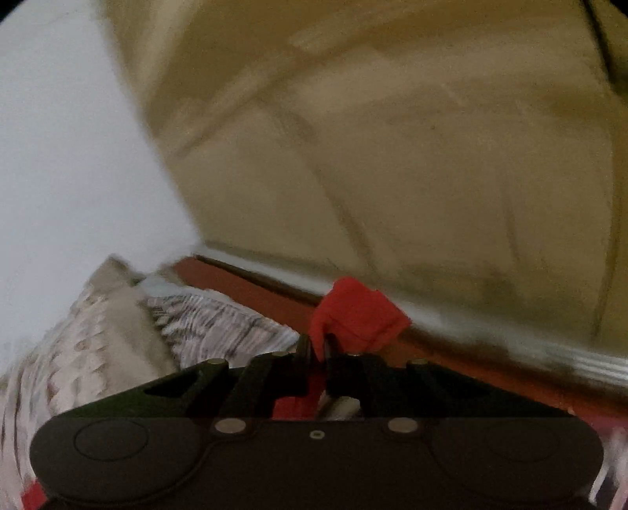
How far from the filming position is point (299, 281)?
1.852 ft

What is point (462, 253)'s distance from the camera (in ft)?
1.174

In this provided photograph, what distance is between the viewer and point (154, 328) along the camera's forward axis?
0.448m

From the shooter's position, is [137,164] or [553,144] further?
[137,164]

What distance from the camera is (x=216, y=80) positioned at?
1.633 feet

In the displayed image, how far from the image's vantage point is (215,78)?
0.496 meters

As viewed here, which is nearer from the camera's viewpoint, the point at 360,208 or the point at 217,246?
the point at 360,208

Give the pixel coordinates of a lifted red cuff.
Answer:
(359, 314)

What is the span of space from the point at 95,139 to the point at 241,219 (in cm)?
81.3

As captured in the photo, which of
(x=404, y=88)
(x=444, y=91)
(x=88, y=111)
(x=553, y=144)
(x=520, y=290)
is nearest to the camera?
(x=553, y=144)

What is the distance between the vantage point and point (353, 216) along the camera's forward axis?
476mm

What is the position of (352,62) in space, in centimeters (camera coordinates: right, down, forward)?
(4.4, -25.7, 29.6)

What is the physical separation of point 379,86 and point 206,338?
0.411 metres

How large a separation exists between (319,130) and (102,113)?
44.00 inches

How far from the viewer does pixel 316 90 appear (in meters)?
0.361

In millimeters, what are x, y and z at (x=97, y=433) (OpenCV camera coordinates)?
(-46, 35, 42)

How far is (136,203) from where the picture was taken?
1.051 meters

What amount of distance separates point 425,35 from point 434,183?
18.1 cm
